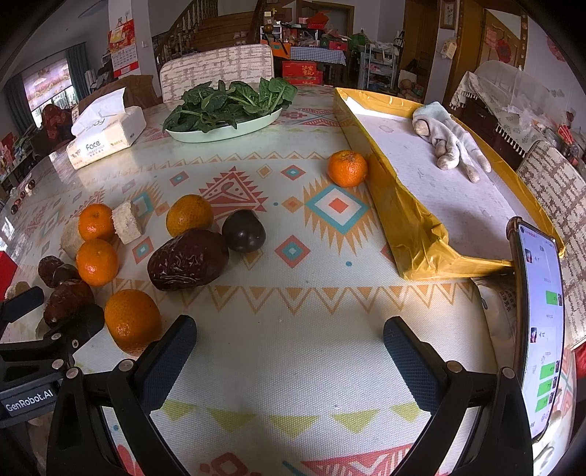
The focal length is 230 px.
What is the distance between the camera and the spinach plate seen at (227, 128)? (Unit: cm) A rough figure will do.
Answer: 22
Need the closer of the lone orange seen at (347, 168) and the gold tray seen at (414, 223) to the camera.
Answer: gold tray
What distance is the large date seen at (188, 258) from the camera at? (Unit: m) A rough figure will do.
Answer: 0.11
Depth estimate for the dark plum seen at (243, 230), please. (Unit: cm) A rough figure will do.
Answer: 13
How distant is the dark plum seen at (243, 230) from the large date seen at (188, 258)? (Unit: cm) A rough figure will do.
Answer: 4
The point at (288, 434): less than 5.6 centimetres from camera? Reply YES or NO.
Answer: NO.
